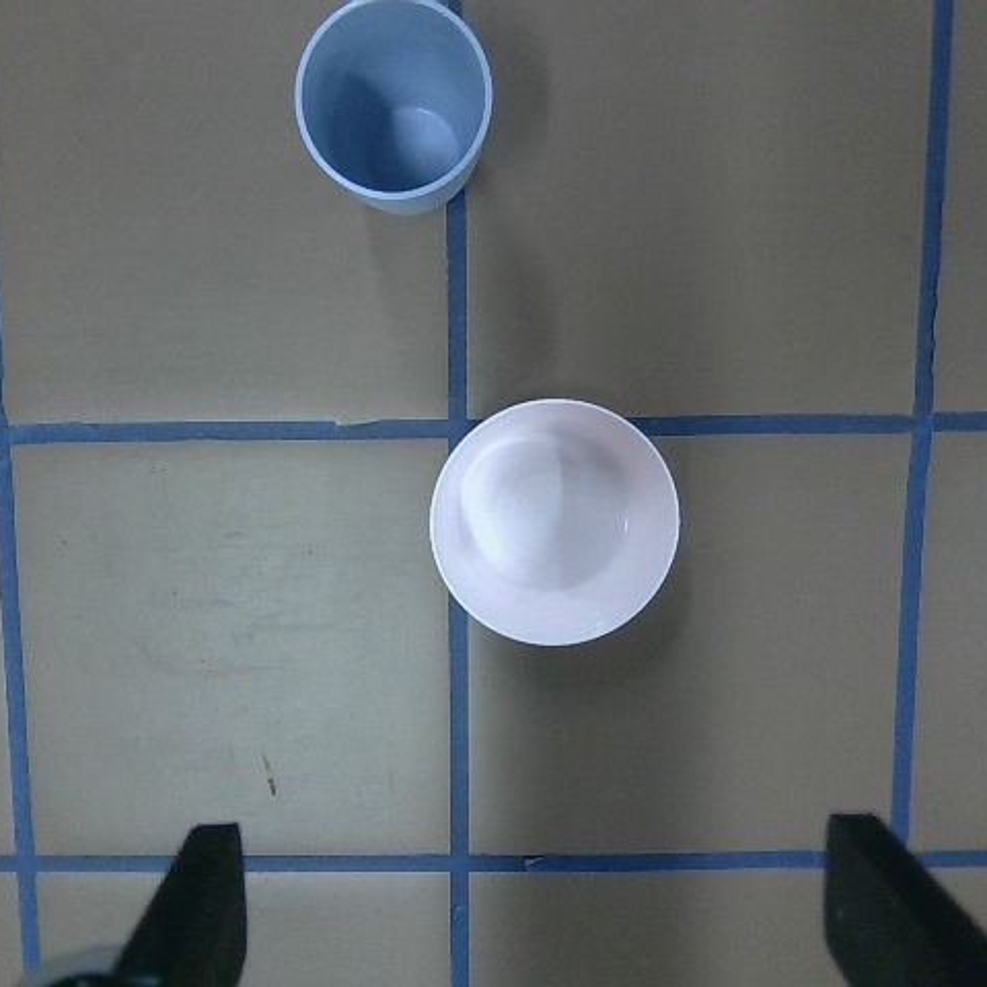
- the pale pink bowl span across: 0.120 meters
- viewer distance to the pale pink bowl: 0.493 meters
